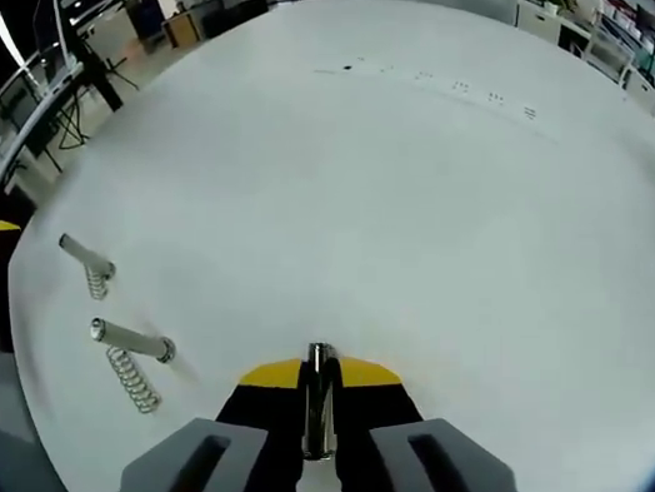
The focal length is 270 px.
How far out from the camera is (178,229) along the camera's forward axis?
17.7cm

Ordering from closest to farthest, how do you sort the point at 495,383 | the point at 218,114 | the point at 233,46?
the point at 495,383
the point at 218,114
the point at 233,46

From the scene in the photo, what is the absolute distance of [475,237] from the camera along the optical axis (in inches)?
5.60

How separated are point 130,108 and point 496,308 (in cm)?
62.0

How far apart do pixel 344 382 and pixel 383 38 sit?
0.454 m

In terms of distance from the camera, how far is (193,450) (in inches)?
1.68

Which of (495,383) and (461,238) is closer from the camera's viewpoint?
(495,383)

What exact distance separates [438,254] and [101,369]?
24.6 centimetres

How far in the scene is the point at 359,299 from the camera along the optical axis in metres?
0.135

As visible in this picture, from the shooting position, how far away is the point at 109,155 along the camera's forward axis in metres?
0.278

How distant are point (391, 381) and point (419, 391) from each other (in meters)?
0.039

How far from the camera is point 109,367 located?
0.419 ft

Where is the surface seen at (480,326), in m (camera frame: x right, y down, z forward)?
(0.081, 0.042, 0.118)

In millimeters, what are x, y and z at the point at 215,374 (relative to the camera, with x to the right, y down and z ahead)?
(-60, 71, 123)

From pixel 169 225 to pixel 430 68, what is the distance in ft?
1.079

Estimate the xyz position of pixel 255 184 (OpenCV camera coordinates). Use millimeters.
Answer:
(-52, -45, 186)

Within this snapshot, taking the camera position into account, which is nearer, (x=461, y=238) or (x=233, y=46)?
(x=461, y=238)

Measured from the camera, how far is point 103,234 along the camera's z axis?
0.637 ft

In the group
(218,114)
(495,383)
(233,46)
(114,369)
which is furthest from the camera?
(233,46)

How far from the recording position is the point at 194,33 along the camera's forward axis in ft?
10.012

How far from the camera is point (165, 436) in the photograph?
0.104 metres
